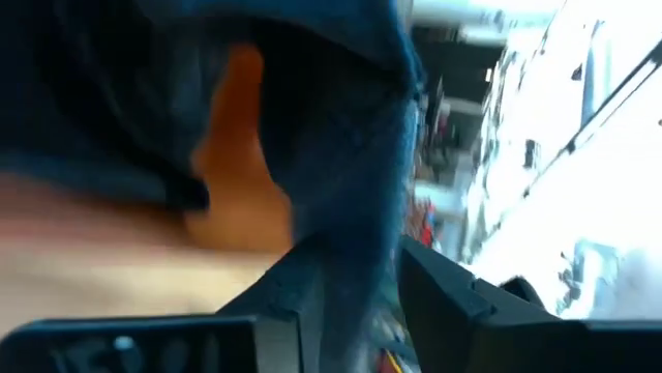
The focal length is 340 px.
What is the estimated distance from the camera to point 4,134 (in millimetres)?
169

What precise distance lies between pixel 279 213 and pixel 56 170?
0.16 m

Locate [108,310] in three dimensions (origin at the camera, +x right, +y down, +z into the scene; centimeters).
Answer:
(-18.9, 10.0, 27.7)

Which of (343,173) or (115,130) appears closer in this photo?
(343,173)

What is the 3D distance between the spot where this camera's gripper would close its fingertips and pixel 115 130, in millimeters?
193

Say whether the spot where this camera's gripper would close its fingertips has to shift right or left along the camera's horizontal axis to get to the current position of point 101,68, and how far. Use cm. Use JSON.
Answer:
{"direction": "left", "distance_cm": 14.5}

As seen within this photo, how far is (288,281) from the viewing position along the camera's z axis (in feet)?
0.23

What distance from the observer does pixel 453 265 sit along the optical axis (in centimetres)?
8.1

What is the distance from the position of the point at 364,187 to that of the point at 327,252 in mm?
24

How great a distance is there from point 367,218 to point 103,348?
0.07 m

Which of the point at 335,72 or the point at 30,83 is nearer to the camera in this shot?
the point at 335,72

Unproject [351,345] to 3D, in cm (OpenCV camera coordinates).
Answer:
(0.5, 4.9, 10.7)

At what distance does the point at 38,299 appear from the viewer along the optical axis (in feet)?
0.73

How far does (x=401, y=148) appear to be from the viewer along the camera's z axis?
88 mm

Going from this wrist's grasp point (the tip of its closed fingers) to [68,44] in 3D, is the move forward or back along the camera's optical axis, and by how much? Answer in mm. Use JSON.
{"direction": "forward", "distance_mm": 67}

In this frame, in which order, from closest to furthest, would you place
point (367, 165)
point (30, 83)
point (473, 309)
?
point (473, 309) < point (367, 165) < point (30, 83)

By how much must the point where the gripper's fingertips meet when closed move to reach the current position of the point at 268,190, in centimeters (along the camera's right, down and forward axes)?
(-7.0, -1.9, 19.5)

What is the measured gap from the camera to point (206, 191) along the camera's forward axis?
0.29 m

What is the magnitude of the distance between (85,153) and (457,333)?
0.23 metres

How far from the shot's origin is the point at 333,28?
8.6 centimetres

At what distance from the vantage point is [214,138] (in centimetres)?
29.4

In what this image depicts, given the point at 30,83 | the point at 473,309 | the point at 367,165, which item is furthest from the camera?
the point at 30,83

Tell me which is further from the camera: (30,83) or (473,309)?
(30,83)

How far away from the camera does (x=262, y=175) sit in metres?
0.31

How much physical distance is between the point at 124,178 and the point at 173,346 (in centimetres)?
23.5

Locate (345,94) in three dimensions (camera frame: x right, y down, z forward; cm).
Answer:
(0.3, -2.7, 9.6)

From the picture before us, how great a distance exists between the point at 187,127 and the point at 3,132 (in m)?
0.10
